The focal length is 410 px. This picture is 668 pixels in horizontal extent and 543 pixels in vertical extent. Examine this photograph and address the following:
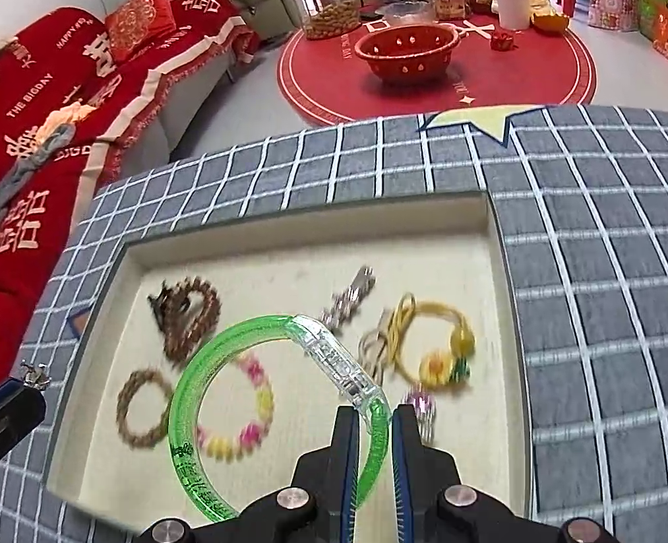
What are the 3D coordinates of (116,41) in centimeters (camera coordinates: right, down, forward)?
(-113.8, -121.2, 163.2)

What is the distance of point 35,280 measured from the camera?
30.16 inches

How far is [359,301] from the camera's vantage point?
0.804ft

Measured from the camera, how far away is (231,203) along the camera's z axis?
0.356m

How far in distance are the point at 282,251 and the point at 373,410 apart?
192 millimetres

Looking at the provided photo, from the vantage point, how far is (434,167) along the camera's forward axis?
0.311 metres

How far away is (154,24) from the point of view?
1.586 metres

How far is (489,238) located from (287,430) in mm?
168

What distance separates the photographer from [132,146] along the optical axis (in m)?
1.118

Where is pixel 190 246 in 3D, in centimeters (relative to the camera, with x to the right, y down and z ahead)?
(-11.3, -2.1, 30.6)

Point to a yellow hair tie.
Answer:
(436, 352)

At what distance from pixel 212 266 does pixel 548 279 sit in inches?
9.39

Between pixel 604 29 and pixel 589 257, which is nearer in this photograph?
pixel 589 257

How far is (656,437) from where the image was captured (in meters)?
0.145

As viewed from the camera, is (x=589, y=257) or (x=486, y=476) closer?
(x=486, y=476)

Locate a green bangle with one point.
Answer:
(200, 386)

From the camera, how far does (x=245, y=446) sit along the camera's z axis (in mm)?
208

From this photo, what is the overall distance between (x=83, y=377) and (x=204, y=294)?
11.6 centimetres

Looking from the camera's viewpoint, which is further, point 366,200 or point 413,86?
point 413,86
